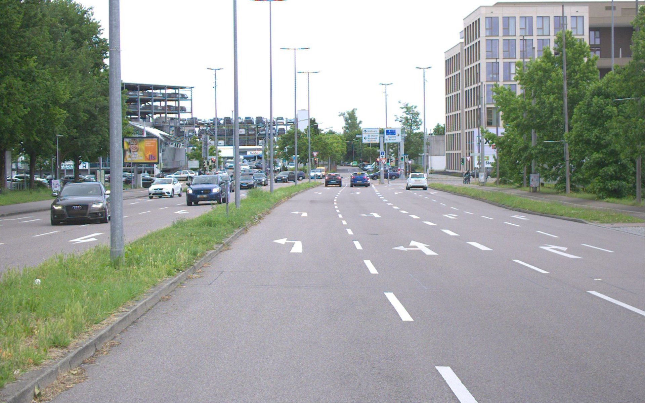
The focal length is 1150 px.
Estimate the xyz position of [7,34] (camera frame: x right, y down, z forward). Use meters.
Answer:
(-15.55, -8.07, 57.32)

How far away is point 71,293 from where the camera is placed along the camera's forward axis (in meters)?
12.7

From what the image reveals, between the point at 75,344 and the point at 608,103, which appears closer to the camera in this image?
the point at 75,344

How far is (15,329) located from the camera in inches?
392

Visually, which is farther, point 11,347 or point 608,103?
point 608,103

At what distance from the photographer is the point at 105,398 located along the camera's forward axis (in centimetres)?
795

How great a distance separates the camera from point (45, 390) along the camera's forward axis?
25.8 feet

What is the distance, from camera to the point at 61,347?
927 centimetres

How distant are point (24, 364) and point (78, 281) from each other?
562 centimetres

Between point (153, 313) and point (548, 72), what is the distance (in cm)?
6559

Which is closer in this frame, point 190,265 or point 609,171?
point 190,265

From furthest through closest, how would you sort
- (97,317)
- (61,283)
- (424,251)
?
1. (424,251)
2. (61,283)
3. (97,317)

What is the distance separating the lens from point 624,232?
1353 inches

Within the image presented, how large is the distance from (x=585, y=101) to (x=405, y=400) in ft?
220

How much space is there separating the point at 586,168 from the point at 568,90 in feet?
17.3

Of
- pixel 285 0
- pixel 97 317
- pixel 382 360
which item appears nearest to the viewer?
pixel 382 360

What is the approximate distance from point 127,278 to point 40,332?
4865mm

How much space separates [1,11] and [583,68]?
36.4m

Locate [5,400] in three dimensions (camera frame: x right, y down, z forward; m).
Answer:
(-1.95, 1.25, 7.12)

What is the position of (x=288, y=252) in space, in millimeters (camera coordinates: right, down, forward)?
(-645, 1095, 23298)

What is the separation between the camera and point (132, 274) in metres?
15.6

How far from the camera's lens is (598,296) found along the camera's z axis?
51.3 ft

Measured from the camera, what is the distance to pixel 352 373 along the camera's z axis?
9175 mm
